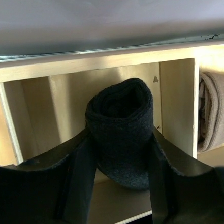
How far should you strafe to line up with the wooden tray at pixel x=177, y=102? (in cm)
right 4.1
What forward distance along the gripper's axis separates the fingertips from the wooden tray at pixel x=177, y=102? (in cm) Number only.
1.4
